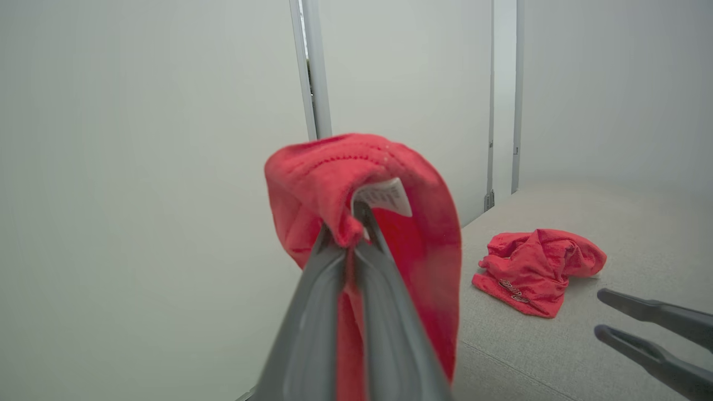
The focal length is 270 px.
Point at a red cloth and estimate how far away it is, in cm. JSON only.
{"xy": [531, 262], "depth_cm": 42.9}
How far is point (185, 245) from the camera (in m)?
0.526
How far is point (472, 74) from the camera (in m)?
1.228
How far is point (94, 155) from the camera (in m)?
0.416
